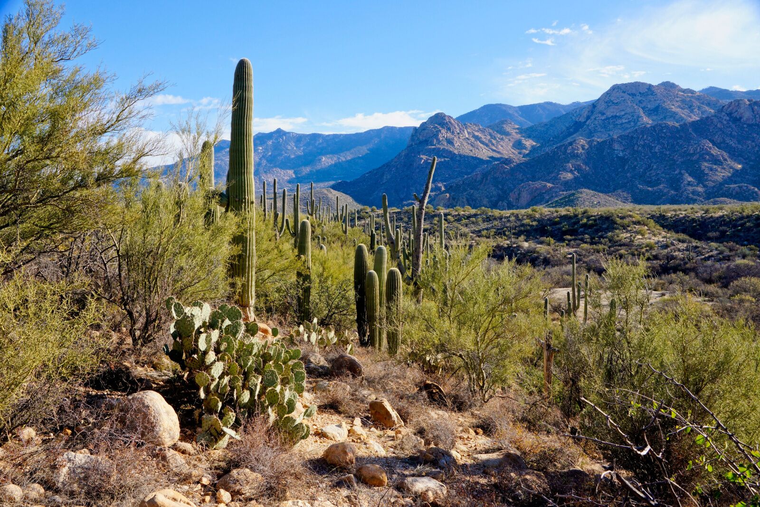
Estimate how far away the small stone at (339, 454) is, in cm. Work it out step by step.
Endpoints: (322, 454), (355, 454)
Physical span ≈ 32.0 cm
Apparent span = 355 − 322 = 33 px
Focal length ≈ 470 px
Distance = focal length × physical span / apparent span = 470 × 32.0 / 33 = 455.8 cm
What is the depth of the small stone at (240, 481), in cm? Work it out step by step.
Endpoints: (217, 482), (263, 487)
Physical span ≈ 36.5 cm
Apparent span = √((263 − 217)² + (487 − 482)²) = 46 px
Distance = focal length × physical span / apparent span = 470 × 36.5 / 46 = 372.9 cm
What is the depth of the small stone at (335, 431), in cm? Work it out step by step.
Endpoints: (320, 434), (347, 430)
Physical span ≈ 31.1 cm
Apparent span = √((347 − 320)² + (434 − 430)²) = 27 px
Distance = focal length × physical span / apparent span = 470 × 31.1 / 27 = 541.4 cm
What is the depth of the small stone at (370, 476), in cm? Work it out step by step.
Endpoints: (357, 470), (387, 479)
Physical span ≈ 29.9 cm
Apparent span = √((387 − 357)² + (479 − 470)²) = 31 px
Distance = focal length × physical span / apparent span = 470 × 29.9 / 31 = 453.3 cm
